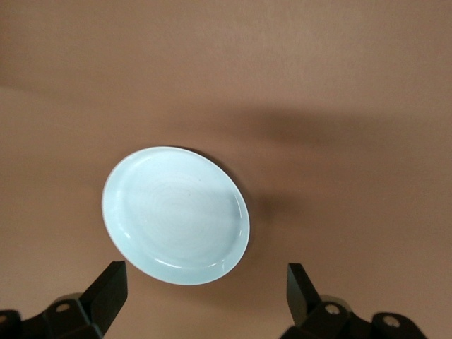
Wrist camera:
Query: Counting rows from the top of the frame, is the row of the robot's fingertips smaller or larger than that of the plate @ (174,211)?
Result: Larger
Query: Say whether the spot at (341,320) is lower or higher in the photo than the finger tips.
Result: Lower
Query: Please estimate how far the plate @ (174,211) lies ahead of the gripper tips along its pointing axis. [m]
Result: Roughly 0.180 meters
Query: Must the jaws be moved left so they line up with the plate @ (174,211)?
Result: Yep
